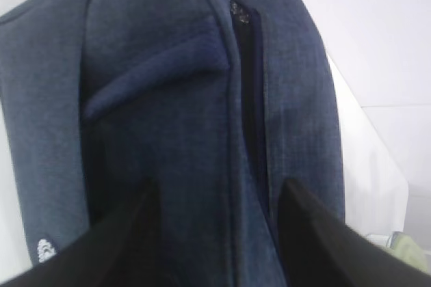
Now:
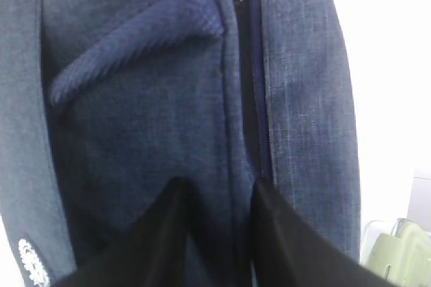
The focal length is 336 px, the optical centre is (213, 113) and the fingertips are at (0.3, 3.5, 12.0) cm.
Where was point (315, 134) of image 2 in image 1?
[305, 154]
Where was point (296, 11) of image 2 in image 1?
[292, 50]
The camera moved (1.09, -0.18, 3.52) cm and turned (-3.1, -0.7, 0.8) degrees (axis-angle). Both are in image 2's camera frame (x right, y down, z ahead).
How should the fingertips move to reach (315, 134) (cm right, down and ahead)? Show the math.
Same point in image 1: (305, 154)
Lens distortion: small
Without the rotation = (305, 154) rotated by (3.1, 0.7, -0.8) degrees = (309, 134)
Parallax in x = 309 - 315 = -6 px, too small to triangulate
Depth ≈ 11.6 cm
Right of the camera = (x - centre x) * depth / focal length = (315 - 213) * 11.6 / 336 = 3.5 cm
Down from the camera = (y - centre y) * depth / focal length = (134 - 113) * 11.6 / 336 = 0.7 cm
Offset = (right, down, depth) - fingertips = (3.5, 0.7, 11.6) - (0.3, 3.5, 12.0) = (3.2, -2.8, -0.4) cm
Between the fingers? no
